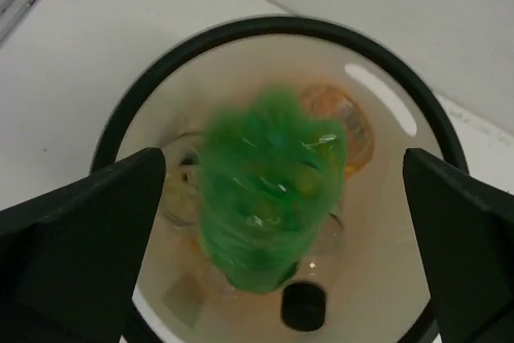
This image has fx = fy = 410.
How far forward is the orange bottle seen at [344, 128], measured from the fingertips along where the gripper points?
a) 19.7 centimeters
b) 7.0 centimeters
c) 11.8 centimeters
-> b
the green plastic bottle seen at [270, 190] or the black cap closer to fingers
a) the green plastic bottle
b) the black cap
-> a
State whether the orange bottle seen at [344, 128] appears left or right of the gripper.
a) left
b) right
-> b
